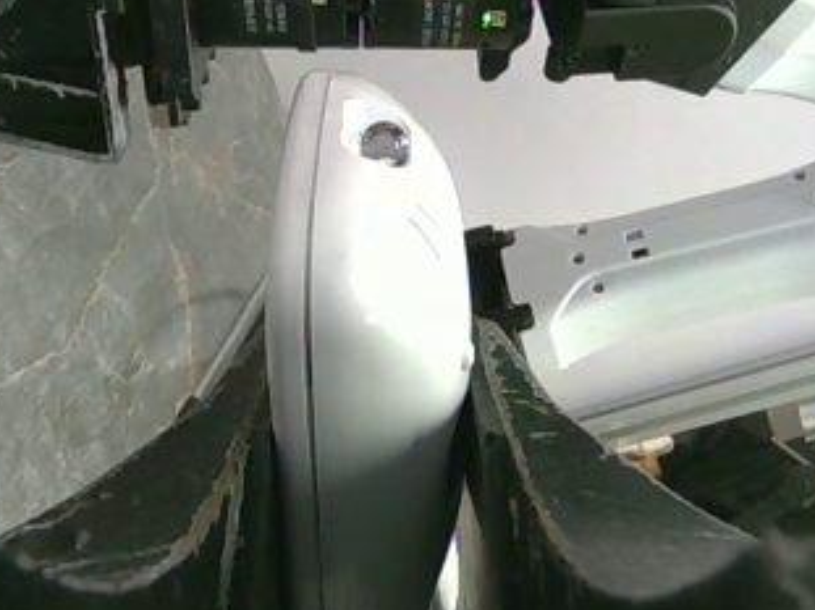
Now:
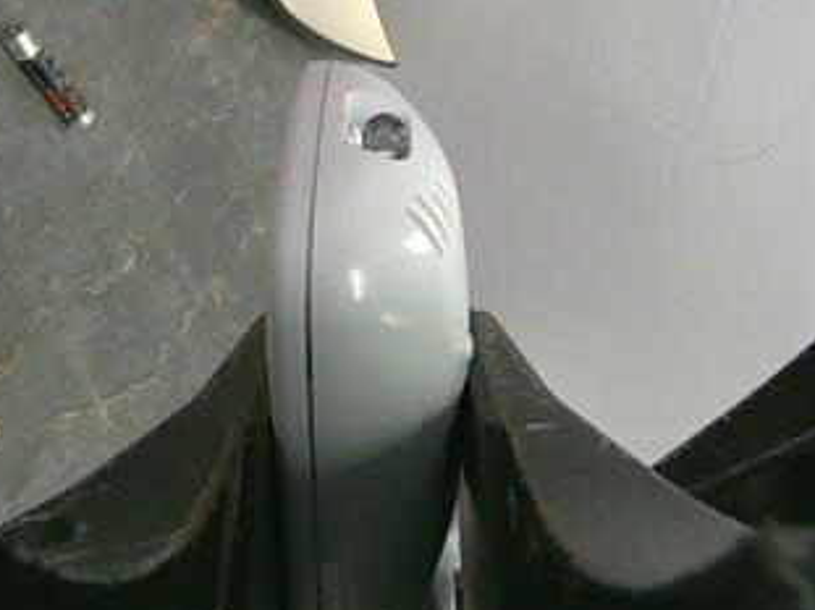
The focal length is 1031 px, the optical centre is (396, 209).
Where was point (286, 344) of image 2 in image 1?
moved
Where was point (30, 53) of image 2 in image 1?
out of view
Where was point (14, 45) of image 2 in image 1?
out of view
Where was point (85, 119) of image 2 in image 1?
out of view
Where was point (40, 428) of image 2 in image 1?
out of view
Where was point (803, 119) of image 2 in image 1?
out of view
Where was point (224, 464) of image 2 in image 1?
on the gripper
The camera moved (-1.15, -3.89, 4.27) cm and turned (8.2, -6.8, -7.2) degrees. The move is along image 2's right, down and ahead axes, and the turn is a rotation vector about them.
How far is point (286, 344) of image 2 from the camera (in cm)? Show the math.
Match in image 1: it moved, so can't triangulate
Depth ~ 10.2 cm
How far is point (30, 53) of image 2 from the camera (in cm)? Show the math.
Match in image 1: out of view, so can't triangulate
Depth ~ 34.6 cm
